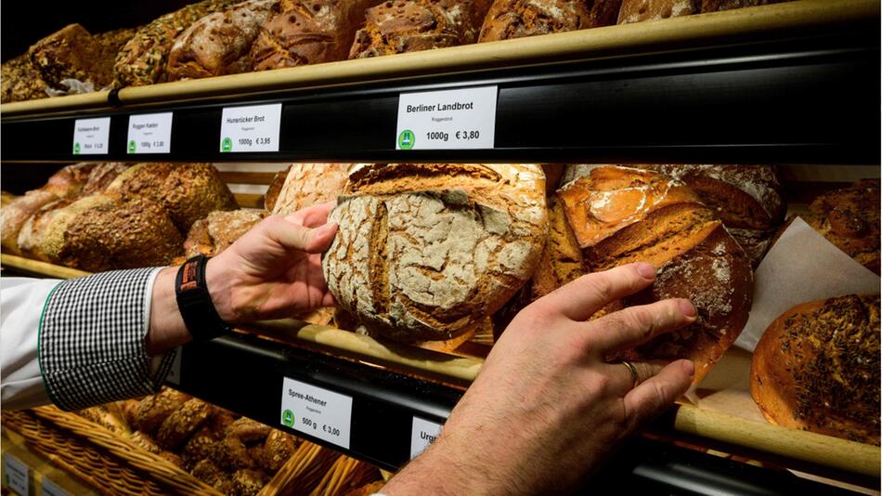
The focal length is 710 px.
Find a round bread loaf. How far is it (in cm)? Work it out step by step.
Pixel: (434, 245)
Opposite edges: (328, 280), (545, 208)
Size in pixels = sqrt((545 - 328)^2 + (280 - 208)^2) = 229 px
Physical size ≈ 19.2 cm
Depth = focal length * physical size / size in pixels = 710 * 19.2 / 229 = 59.5 cm
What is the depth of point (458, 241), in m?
0.584
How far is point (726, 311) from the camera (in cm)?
55.5
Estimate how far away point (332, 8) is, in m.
0.736
